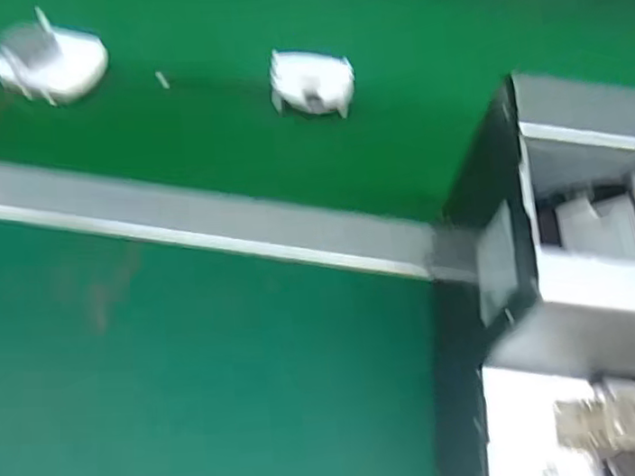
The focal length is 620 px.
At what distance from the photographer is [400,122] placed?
95.5cm

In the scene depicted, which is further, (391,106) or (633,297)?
(391,106)

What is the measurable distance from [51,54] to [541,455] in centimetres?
42.7

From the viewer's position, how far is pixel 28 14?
1.708 metres

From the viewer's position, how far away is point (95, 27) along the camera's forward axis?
1.815 meters

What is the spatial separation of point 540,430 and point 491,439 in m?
0.025

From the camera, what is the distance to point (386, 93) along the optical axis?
0.949 metres

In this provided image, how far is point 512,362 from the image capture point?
299 mm

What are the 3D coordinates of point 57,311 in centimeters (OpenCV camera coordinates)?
(-15.4, 4.3, 36.2)

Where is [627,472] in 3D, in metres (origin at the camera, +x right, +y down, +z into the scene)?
(0.130, 0.098, 0.259)

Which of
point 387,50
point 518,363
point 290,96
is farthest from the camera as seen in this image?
point 387,50

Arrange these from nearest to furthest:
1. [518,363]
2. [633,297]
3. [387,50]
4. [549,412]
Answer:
1. [633,297]
2. [549,412]
3. [518,363]
4. [387,50]

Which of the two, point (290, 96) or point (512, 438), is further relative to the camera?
point (290, 96)

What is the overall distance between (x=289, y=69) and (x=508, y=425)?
1.020 feet

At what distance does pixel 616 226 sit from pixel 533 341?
0.215 feet

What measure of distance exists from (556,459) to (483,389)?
0.041 meters

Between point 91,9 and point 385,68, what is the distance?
4.036ft

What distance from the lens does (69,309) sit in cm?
36.5

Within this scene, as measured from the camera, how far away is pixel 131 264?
0.381 metres

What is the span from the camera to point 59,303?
36.4 centimetres

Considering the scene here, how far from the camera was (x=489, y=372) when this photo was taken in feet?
0.899

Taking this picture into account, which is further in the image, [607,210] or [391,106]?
[391,106]

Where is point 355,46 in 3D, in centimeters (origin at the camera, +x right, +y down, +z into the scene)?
(5.7, -28.5, 91.5)
